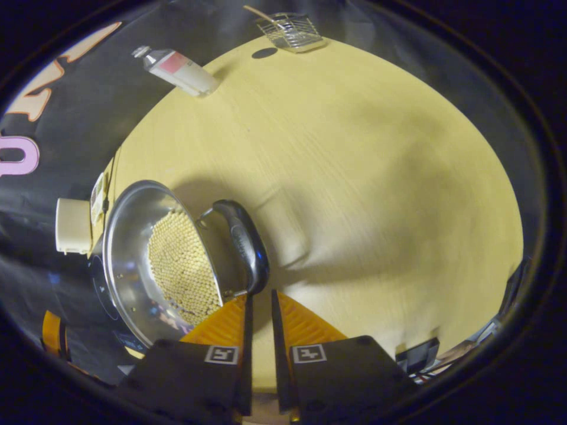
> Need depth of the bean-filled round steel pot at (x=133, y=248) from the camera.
Around 241 millimetres.
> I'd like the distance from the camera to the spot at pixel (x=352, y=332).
Around 152 millimetres.
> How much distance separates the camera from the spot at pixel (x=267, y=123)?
Around 221 millimetres.
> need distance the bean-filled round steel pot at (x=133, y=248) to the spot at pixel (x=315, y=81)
Around 416 millimetres.
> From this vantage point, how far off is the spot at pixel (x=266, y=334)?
Around 179 millimetres.
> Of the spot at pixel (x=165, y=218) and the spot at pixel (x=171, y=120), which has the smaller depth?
The spot at pixel (x=165, y=218).
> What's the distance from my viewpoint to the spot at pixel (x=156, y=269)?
Around 248 millimetres.
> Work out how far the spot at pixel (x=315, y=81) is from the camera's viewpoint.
Around 206 millimetres.
